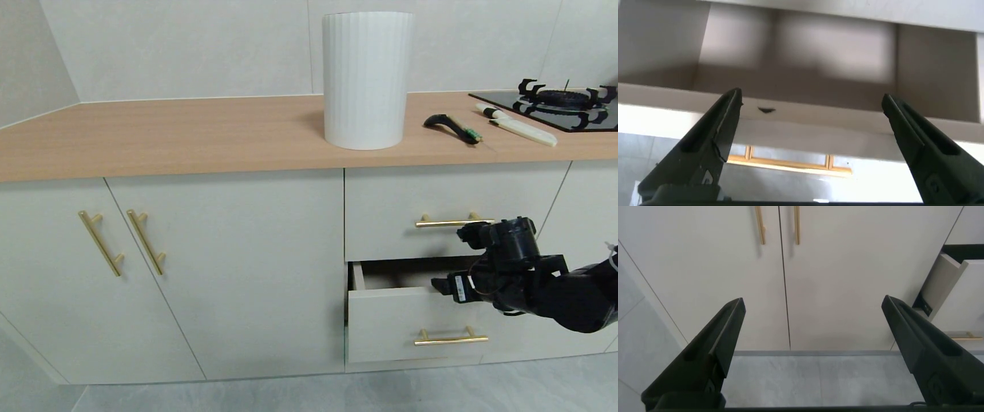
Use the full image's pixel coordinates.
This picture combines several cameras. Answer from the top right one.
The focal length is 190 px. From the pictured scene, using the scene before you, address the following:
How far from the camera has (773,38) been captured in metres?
0.306

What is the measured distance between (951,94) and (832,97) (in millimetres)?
149

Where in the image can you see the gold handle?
[789,163]

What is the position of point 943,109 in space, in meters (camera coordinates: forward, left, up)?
(0.207, -0.162, -0.007)

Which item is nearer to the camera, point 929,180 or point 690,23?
point 929,180

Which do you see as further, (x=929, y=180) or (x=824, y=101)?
(x=824, y=101)

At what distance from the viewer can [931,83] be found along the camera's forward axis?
0.228 metres

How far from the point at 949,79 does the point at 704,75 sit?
0.332 metres

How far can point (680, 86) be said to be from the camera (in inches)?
10.43

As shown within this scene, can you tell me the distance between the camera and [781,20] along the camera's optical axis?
310 millimetres

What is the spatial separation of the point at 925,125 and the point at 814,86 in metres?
0.212

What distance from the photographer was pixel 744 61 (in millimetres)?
303

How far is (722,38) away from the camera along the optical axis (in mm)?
305

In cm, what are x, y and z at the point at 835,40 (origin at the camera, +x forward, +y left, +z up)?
(30.8, -5.9, 10.4)

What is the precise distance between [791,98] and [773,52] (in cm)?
8.1

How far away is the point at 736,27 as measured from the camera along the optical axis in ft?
1.006

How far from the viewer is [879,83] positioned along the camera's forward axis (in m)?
0.301
